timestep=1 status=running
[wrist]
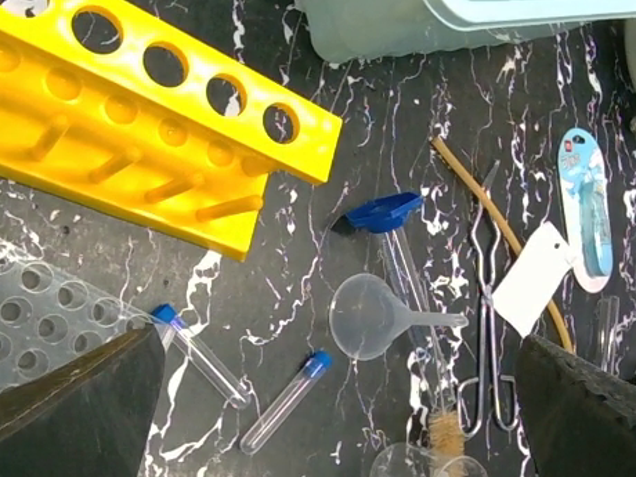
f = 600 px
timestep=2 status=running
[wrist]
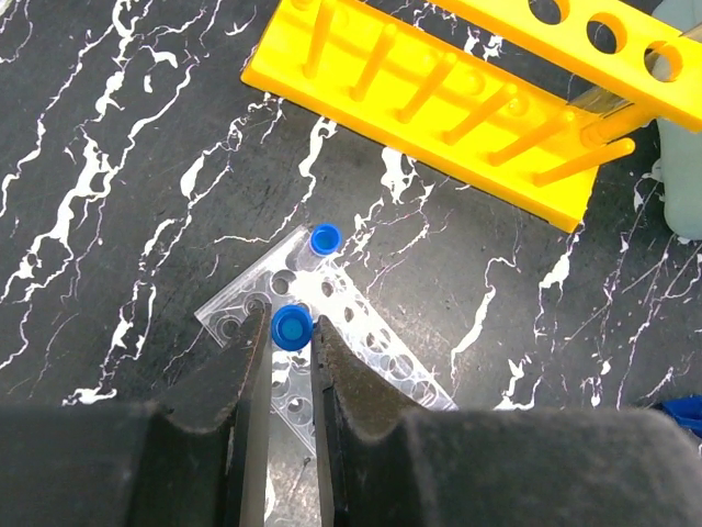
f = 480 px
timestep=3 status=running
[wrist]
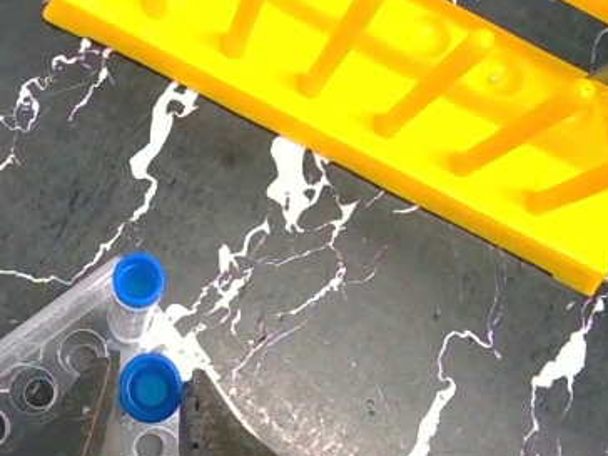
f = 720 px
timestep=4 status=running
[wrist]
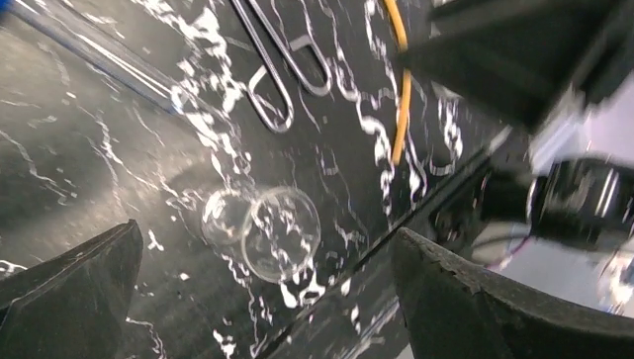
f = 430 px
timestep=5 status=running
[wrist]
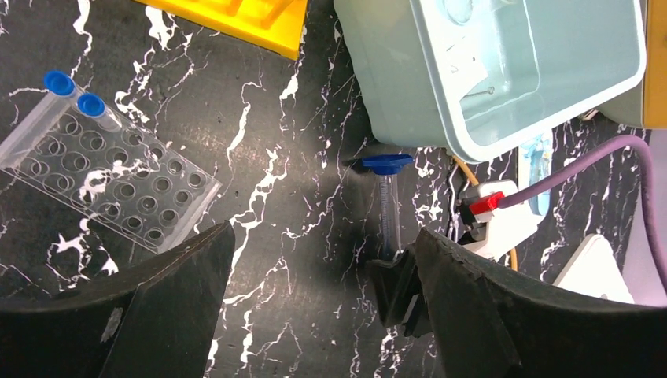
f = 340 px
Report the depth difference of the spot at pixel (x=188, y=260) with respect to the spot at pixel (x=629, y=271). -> -54.3 centimetres
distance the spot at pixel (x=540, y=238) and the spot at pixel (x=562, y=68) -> 25.5 centimetres
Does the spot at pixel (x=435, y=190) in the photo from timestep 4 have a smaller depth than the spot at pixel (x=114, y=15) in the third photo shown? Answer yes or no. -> No
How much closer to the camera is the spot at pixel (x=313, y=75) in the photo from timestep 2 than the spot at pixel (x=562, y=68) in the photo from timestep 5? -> 12.9 centimetres
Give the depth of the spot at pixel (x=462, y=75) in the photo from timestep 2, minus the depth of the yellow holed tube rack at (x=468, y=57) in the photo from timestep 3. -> 8.4 centimetres
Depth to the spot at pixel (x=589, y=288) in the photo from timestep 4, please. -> 76.8 centimetres
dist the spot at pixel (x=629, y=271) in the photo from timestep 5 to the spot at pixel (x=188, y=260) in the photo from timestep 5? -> 83.7 centimetres
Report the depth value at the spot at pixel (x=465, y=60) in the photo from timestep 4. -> 21.2 centimetres
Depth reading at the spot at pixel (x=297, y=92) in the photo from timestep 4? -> 34.1 centimetres
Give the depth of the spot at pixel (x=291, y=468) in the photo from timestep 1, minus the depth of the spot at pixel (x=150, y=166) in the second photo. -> 12.5 centimetres
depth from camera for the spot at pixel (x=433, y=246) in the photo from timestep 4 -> 12.0 centimetres
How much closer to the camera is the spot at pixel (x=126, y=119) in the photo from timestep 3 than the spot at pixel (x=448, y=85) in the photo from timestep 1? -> 24.4 centimetres
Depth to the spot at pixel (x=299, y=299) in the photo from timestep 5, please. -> 35.8 centimetres
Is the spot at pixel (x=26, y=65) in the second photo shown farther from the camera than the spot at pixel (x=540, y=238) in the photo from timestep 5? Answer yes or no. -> No
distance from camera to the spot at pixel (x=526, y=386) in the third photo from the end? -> 28.8 centimetres
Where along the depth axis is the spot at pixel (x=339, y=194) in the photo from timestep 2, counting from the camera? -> 29.8 centimetres
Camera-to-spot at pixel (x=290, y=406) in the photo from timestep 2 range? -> 27.3 centimetres
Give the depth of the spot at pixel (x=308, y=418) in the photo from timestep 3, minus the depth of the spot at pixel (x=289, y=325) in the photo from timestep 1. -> -14.8 centimetres
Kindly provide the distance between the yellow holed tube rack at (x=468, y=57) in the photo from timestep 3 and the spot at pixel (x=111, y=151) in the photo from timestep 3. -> 12.5 centimetres
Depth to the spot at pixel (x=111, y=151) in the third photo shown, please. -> 26.5 centimetres
